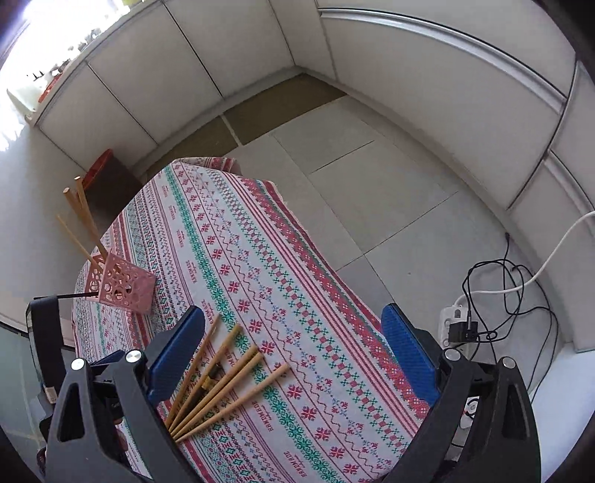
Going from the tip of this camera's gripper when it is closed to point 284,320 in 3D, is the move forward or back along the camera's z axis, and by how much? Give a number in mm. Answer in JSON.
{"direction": "forward", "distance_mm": 111}

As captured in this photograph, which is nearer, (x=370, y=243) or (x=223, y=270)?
(x=223, y=270)

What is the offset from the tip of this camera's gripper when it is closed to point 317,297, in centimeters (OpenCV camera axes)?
(2.4, 1.9, 11.2)

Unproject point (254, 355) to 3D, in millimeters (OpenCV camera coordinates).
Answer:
(-45, 122, 235)

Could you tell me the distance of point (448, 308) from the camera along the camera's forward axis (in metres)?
0.39

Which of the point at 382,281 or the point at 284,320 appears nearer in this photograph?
the point at 284,320

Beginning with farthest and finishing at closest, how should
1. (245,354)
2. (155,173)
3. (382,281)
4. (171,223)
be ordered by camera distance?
(155,173) → (382,281) → (171,223) → (245,354)

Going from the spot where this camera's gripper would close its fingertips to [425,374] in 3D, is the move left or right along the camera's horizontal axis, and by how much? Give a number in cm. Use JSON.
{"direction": "right", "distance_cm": 4.5}

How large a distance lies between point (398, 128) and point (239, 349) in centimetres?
77.2

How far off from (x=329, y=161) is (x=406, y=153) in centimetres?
24.3

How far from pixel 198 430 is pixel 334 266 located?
0.43 meters

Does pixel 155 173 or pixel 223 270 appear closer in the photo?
pixel 223 270

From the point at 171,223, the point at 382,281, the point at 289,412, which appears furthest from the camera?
the point at 382,281

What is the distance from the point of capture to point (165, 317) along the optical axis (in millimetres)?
291

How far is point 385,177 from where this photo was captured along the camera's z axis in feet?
1.90

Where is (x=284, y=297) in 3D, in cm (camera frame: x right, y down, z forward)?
(-1.1, 5.7, 25.2)

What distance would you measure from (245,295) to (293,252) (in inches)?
3.01

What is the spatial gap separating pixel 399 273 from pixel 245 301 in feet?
1.17

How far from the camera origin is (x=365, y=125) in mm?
689

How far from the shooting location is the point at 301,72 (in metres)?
0.97

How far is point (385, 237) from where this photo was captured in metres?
0.51

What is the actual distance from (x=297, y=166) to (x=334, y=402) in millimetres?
647

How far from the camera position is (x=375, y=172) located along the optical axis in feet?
1.96

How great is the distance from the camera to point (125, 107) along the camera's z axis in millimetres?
693

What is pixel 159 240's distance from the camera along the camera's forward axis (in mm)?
363

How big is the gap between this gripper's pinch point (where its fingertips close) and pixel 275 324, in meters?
0.13

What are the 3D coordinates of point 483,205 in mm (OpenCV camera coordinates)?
(508, -109, 453)
